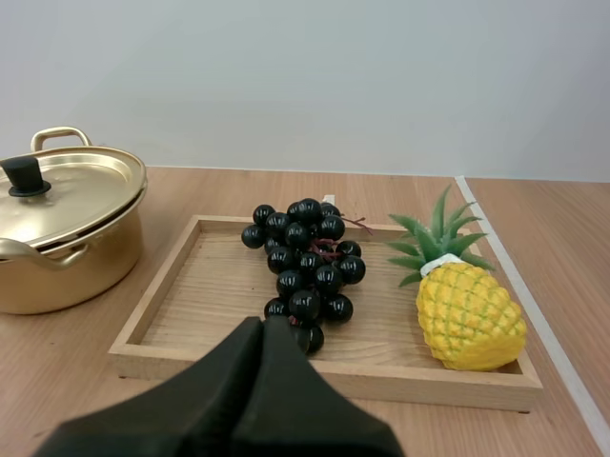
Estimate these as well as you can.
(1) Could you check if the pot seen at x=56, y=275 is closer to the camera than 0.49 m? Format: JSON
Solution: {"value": true}
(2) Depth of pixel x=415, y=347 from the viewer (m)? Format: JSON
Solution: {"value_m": 0.251}
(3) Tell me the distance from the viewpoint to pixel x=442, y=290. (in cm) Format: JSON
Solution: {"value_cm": 22.4}
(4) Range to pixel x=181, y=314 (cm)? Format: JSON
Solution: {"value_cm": 27.4}
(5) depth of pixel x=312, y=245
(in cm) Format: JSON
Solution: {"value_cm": 28.6}
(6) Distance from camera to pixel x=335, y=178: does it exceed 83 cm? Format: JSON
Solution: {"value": false}
